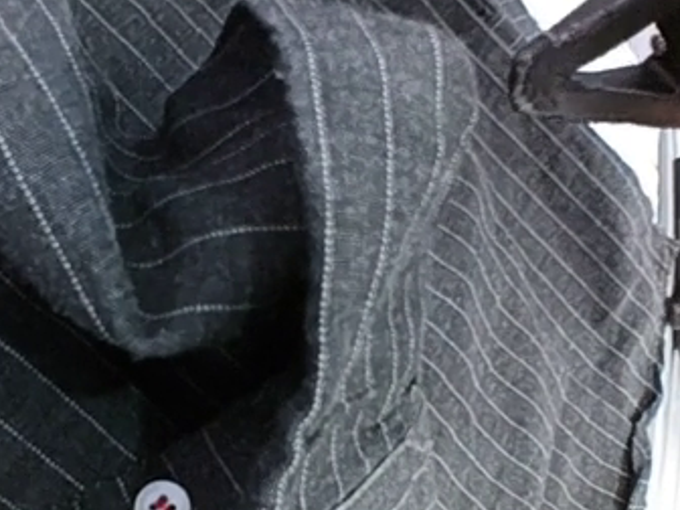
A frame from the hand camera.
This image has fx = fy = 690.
Give the depth of the point at column 81, row 185 relative to the camera.
[A] 9.7 cm [B] 4.4 cm
A
Give the depth of the point at column 513, row 213 relative to the camera.
[A] 27.0 cm [B] 12.4 cm [C] 5.8 cm
A
Give the depth of the point at column 140, row 500 relative to the camera.
[A] 7.6 cm [B] 11.8 cm
B
Give the depth of the point at column 557, row 51 relative to the camera.
[A] 29.9 cm [B] 6.9 cm [C] 14.4 cm [D] 3.3 cm
C
